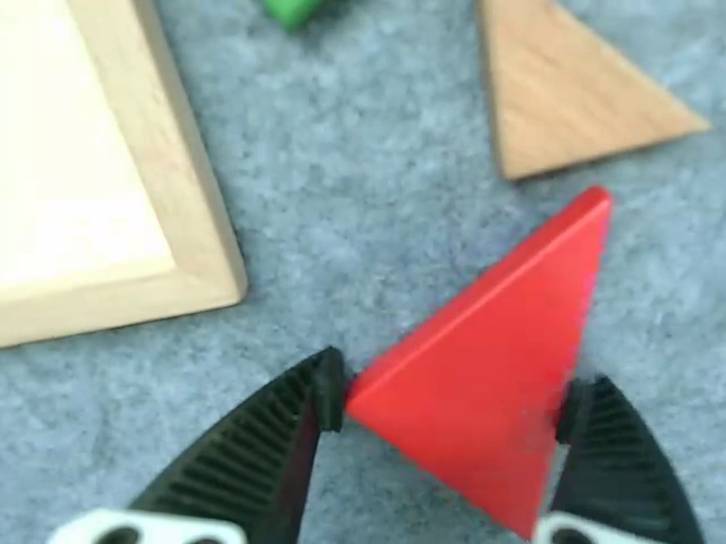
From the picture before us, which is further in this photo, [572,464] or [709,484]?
[709,484]

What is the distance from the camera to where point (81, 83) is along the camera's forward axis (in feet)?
0.273

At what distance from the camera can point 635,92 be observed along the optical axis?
8.2 centimetres

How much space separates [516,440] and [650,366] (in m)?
0.037

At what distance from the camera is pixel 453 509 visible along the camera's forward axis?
14.6cm

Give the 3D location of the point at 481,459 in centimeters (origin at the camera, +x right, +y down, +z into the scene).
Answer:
(2.5, 4.4, 12.1)

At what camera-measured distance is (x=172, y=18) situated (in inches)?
3.24

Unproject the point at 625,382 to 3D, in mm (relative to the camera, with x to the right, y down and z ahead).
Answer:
(61, 27, 125)

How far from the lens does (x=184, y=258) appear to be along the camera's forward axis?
0.306ft

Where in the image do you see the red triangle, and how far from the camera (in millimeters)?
(487, 374), 109 millimeters

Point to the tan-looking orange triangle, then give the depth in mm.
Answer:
(562, 92), 81 mm

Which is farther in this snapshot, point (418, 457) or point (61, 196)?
point (418, 457)

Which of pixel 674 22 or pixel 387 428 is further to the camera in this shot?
pixel 387 428

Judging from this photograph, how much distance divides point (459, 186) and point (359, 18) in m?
0.035

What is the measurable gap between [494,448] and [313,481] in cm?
5.0

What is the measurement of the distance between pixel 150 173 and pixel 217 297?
2.5 cm

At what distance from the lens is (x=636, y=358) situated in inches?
4.80

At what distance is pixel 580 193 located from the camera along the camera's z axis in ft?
0.329

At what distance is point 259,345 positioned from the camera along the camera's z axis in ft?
0.377
